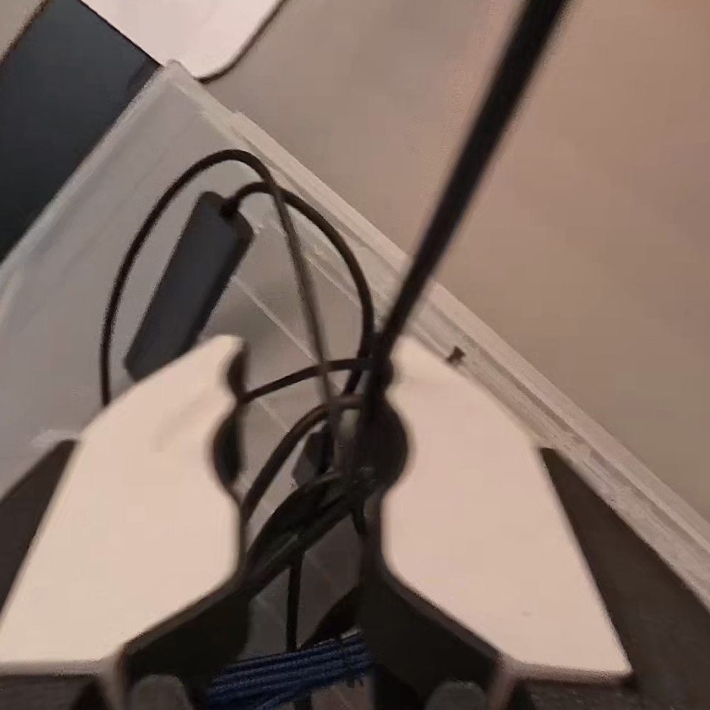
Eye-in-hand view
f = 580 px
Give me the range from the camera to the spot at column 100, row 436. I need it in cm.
9.1
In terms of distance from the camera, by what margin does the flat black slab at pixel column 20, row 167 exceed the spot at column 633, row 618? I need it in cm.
27.4
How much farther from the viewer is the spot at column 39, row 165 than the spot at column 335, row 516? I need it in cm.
11.6
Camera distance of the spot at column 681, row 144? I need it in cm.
26.5
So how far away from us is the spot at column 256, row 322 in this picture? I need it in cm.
29.7
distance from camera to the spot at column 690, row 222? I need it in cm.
26.0
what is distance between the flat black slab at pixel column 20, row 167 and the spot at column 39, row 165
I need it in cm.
1.5
